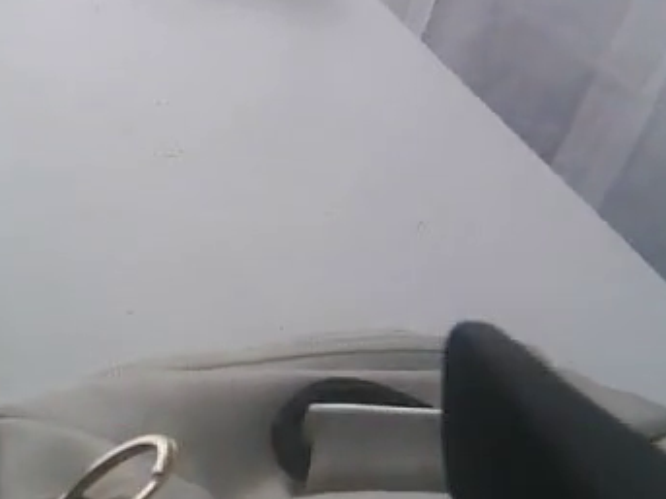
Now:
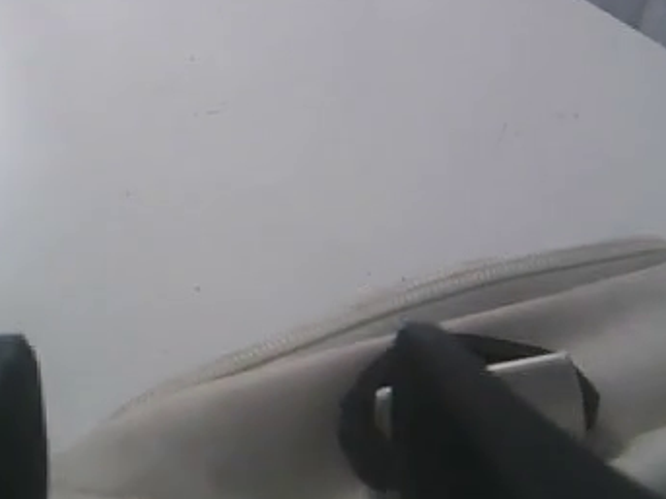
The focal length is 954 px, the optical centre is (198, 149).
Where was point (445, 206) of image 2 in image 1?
[353, 283]
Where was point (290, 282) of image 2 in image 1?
[206, 320]
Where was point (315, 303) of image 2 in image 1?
[224, 343]
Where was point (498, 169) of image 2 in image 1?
[404, 260]
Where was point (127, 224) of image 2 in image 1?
[70, 238]
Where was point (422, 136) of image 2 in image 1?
[345, 217]
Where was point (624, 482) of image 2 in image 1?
on the gripper
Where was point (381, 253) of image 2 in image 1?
[290, 311]
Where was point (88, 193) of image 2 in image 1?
[40, 202]
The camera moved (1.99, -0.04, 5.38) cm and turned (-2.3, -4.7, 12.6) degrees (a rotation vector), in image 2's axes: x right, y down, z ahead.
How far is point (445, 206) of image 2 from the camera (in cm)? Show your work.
In image 1: (353, 283)
Lens distortion: small
With the camera's turn undone = (353, 283) rotated by (2.3, 4.7, -12.6) degrees = (455, 200)
Parallax in x = 455 − 445 = 10 px
Pixels from centre = 455 − 198 = 257 px
Depth = (focal length × move right − pixels from centre × move ahead) ÷ parallax = (954 × 1.99 − 257 × 5.38) ÷ 10 = (1898.46 − 1382.66) ÷ 10 = 515.8 ÷ 10 = 51.6 cm
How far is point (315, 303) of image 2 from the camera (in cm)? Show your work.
In image 1: (224, 343)
Lens distortion: small
With the camera's turn undone = (224, 343) rotated by (2.3, 4.7, -12.6) degrees = (339, 286)
Parallax in x = 339 − 315 = 24 px
Pixels from centre = 339 − 198 = 141 px
Depth = (focal length × move right − pixels from centre × move ahead) ÷ parallax = (954 × 1.99 − 141 × 5.38) ÷ 24 = (1898.46 − 758.58) ÷ 24 = 1139.88 ÷ 24 = 47.5 cm
